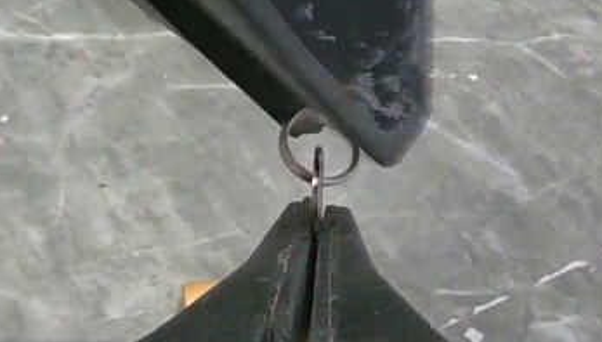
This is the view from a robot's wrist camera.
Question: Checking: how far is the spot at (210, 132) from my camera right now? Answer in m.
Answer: About 0.324 meters

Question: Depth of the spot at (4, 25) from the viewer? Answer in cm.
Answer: About 34.0 centimeters

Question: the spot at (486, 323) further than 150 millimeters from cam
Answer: Yes

